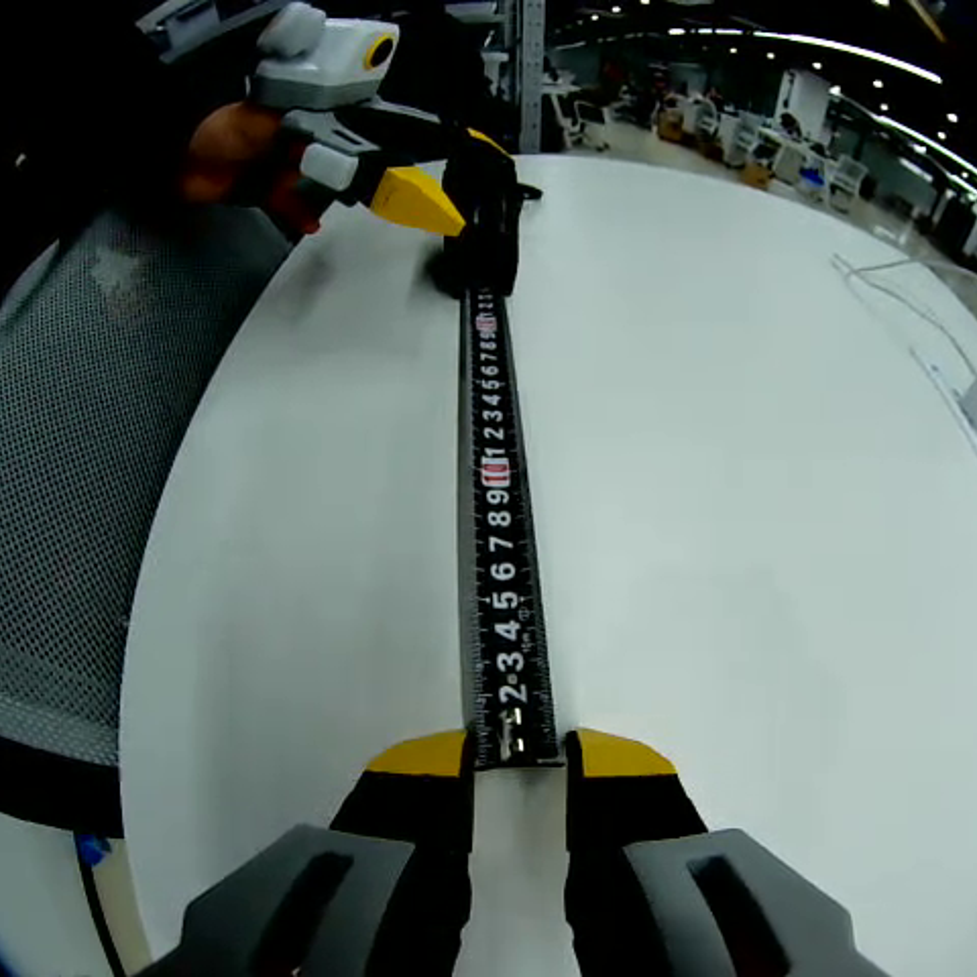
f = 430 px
Edge to edge, the black tape measure spans 2.5 centimeters.
